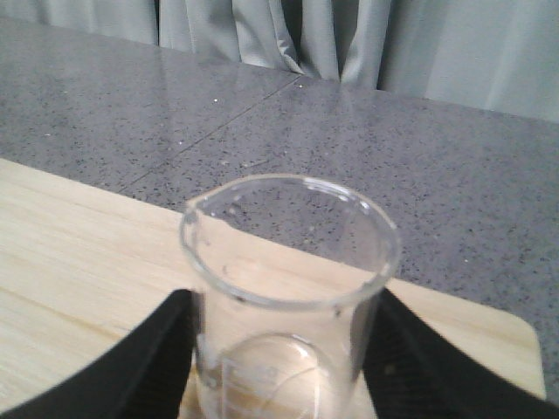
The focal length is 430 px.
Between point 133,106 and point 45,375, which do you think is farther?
point 133,106

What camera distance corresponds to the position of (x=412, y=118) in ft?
1.294

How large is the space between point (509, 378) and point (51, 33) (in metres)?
0.632

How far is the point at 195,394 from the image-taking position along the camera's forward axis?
4.64 inches

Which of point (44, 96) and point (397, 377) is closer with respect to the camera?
point (397, 377)

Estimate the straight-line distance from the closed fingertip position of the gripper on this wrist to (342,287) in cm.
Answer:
1.9

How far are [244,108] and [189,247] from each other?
11.85 inches

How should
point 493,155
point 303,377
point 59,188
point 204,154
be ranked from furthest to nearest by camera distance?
point 493,155, point 204,154, point 59,188, point 303,377

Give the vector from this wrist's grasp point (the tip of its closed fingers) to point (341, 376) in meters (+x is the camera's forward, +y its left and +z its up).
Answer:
(0.000, -0.015, -0.016)

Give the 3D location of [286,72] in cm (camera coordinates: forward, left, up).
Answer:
(49.4, -0.4, 14.7)

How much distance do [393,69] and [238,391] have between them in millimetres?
429

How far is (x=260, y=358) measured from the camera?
0.326 feet

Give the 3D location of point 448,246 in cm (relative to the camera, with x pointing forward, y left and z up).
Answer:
(22.6, -8.7, -2.4)

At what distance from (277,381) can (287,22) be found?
0.436 meters

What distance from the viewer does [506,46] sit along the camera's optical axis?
0.409 metres

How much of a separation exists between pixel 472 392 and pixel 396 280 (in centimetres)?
10.5

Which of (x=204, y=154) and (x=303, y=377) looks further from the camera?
(x=204, y=154)

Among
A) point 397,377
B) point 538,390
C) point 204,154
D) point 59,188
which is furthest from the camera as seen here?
point 204,154

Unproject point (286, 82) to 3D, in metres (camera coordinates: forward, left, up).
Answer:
(0.461, -0.003, 0.127)

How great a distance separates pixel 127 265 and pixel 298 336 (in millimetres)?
99

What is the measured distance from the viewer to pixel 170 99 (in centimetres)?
38.9

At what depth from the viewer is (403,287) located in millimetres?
168

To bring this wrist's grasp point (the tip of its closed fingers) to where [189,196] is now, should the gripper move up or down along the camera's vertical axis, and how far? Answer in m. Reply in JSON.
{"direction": "up", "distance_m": 0.034}

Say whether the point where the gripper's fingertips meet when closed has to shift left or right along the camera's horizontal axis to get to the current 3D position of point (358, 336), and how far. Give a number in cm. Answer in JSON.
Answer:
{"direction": "right", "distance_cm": 1.7}

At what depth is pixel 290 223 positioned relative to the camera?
0.117 m

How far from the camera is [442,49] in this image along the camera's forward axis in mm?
447

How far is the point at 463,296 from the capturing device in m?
0.194
